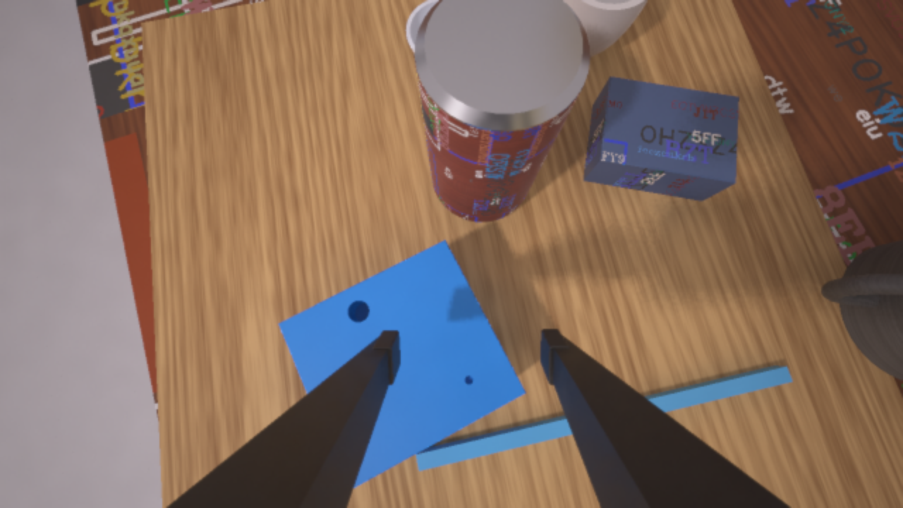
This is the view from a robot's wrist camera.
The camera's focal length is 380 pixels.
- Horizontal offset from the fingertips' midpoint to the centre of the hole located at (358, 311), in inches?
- ~2 inches
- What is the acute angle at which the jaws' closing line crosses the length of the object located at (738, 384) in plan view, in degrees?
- ~12°
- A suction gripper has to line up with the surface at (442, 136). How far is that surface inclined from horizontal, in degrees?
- ~90°
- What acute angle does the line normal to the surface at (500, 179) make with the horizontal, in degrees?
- ~0°
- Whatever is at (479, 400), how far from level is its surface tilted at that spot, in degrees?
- ~0°
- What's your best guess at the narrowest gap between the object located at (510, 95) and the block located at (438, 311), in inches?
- ~1 inch
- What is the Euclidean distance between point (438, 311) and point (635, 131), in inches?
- ~6 inches
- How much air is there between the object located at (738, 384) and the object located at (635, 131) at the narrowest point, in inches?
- ~4 inches
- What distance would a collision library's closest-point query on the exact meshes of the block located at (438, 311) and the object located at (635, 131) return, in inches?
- ~4 inches
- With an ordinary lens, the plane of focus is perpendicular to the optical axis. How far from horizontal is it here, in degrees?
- ~12°
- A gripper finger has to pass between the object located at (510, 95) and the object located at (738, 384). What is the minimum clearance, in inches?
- ~5 inches
